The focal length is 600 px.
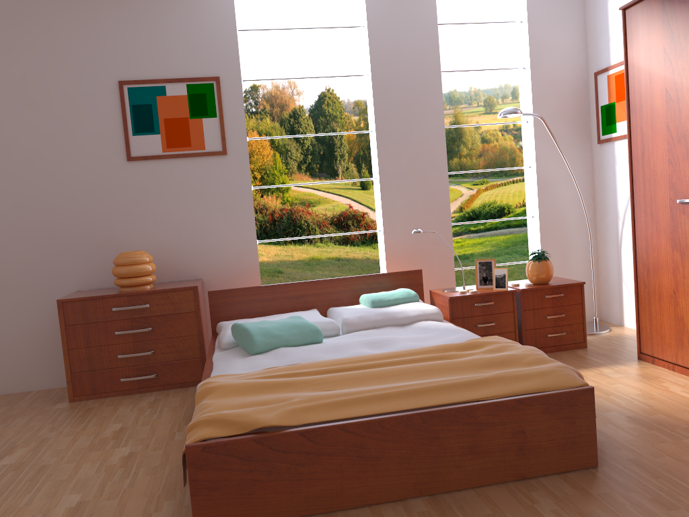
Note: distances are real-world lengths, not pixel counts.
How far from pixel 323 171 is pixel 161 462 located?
415 centimetres

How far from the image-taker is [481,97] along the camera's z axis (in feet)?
20.3

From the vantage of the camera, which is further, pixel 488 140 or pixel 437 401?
pixel 488 140

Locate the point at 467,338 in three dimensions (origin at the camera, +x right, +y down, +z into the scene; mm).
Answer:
(607, 397, 2949)

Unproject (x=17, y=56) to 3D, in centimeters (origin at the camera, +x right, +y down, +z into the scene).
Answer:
(-206, -127, 376)

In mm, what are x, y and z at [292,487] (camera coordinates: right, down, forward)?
(-171, 752, 1959)

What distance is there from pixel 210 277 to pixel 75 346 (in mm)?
943

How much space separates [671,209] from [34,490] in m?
3.22

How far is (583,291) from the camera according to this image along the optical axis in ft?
12.4

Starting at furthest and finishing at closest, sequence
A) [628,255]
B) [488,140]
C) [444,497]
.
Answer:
[488,140] > [628,255] > [444,497]

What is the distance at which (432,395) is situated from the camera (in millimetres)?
2133

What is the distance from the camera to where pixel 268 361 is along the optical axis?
2843 millimetres

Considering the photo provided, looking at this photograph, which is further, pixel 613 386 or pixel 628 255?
pixel 628 255

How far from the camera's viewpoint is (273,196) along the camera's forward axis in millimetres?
6150

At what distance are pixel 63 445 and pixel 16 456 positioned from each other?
0.20 metres

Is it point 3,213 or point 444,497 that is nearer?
point 444,497

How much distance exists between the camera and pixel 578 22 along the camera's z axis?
4399mm

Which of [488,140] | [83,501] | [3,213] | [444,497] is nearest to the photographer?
[444,497]

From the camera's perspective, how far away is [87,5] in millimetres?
3809

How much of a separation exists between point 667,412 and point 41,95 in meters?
3.94

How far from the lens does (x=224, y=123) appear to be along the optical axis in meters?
4.00

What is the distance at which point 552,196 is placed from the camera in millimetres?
4450

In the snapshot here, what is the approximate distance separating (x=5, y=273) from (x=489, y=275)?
3.09 metres
